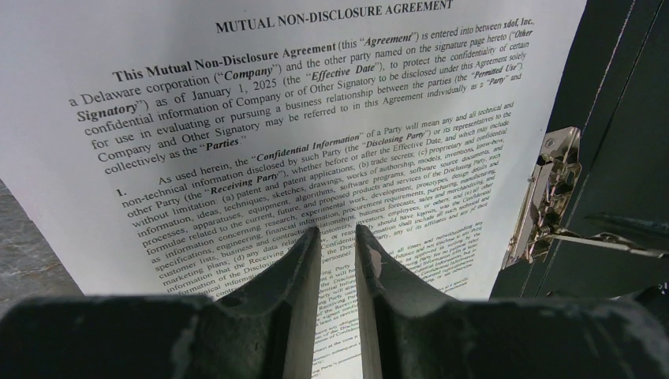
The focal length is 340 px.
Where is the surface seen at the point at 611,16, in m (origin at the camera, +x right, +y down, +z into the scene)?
(0.120, -0.076, 0.149)

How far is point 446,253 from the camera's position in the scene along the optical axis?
195 millimetres

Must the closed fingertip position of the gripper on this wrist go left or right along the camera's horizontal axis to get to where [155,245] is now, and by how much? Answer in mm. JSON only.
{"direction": "left", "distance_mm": 66}

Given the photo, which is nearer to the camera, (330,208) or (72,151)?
(72,151)

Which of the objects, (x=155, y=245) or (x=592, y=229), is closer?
(x=155, y=245)

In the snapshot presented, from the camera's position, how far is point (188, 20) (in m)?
0.091

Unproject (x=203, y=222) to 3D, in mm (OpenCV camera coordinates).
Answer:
(-51, 12, 127)

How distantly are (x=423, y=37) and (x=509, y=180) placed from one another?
0.327 ft

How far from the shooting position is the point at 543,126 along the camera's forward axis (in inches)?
6.63

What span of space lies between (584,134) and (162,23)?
207 mm

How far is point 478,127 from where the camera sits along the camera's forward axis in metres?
0.152

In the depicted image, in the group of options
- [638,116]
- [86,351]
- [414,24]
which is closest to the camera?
[86,351]

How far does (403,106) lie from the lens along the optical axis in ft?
0.432

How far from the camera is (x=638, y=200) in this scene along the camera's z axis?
0.254m

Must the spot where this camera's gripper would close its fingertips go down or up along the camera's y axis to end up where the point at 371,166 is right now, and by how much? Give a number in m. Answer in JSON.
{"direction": "up", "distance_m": 0.028}

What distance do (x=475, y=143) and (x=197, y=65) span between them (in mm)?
120

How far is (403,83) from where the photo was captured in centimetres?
12.6

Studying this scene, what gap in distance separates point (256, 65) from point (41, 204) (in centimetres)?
7.8

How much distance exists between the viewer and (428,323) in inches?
1.58

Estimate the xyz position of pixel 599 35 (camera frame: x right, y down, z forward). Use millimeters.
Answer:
(117, -70, 151)

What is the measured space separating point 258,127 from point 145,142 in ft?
0.113

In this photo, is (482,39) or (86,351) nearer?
(86,351)

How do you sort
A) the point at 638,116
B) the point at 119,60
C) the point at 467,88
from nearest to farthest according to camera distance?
the point at 119,60 < the point at 467,88 < the point at 638,116

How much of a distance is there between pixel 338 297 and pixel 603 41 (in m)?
0.176

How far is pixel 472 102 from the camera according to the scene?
0.470 feet

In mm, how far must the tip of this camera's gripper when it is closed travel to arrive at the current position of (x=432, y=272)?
82

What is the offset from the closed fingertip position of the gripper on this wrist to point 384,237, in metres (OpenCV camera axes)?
(0.024, 0.004, 0.020)
